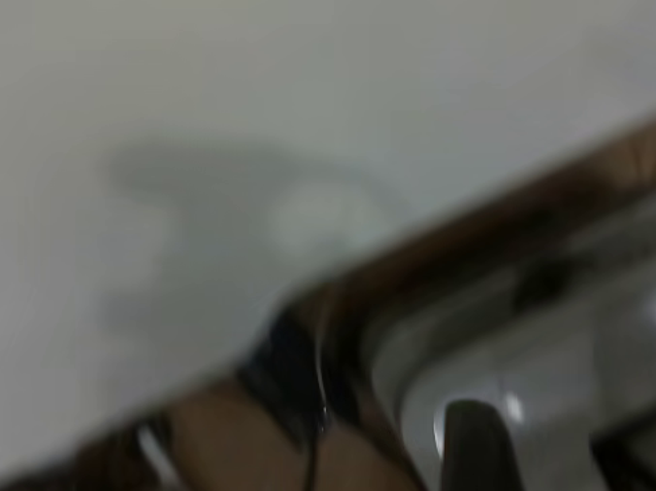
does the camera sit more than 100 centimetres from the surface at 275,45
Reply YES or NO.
NO

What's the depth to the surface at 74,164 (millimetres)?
roughly 451 millimetres

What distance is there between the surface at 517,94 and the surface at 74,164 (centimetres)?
roughly 25.2 centimetres

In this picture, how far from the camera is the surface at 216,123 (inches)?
roughly 18.1 inches

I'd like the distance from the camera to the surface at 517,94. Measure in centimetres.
roughly 48.1 centimetres

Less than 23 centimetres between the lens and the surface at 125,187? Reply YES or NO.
NO

